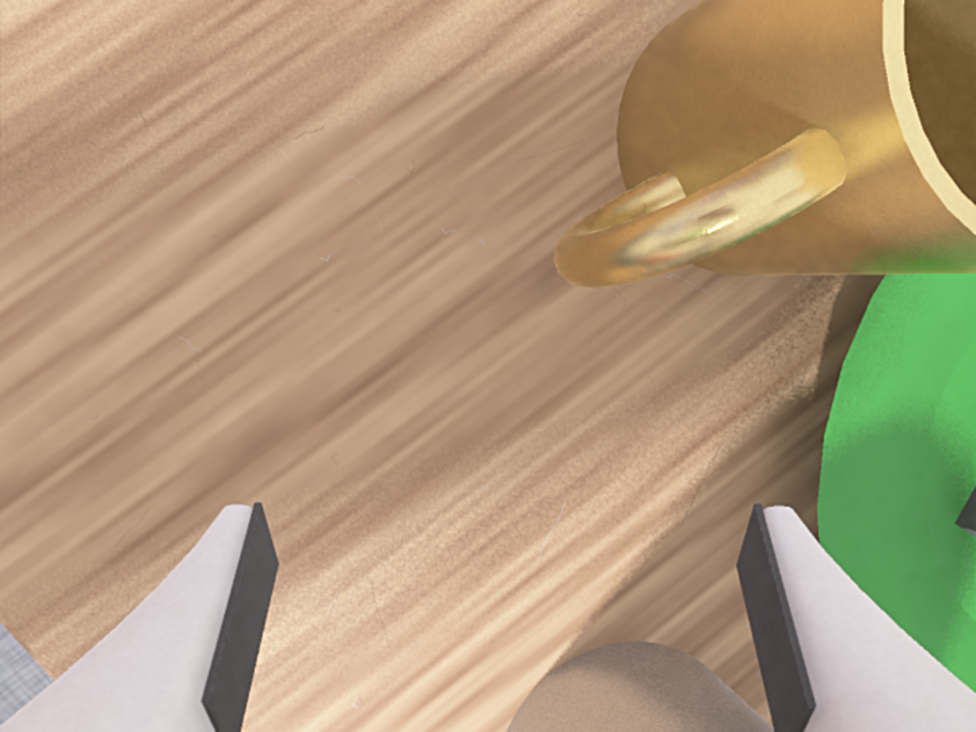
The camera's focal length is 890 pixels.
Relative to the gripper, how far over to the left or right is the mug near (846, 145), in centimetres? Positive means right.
4.9
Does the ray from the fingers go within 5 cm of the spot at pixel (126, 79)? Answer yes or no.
no
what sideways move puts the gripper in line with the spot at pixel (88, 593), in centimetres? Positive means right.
-9.1
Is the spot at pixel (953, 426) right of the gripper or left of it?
right
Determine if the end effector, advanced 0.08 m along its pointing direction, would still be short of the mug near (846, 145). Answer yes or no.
no
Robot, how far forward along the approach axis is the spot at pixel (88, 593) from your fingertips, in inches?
1.5
